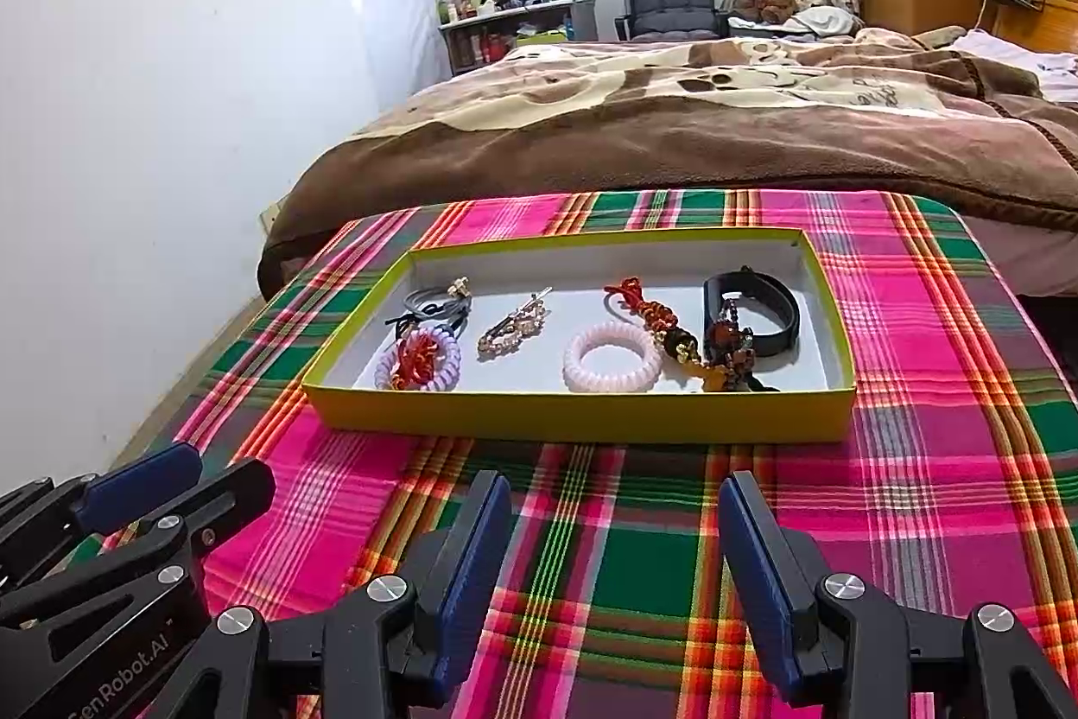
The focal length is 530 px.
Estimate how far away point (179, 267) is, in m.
1.128
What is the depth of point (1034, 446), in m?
0.197
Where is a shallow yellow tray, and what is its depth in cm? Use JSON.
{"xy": [580, 416], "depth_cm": 23.4}
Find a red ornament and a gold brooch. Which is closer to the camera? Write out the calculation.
Red ornament: pixel (418, 365), depth ≈ 28.6 cm
Gold brooch: pixel (516, 330), depth ≈ 31.8 cm
Depths: 28.6 < 31.8
Closer: red ornament
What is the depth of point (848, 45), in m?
1.151
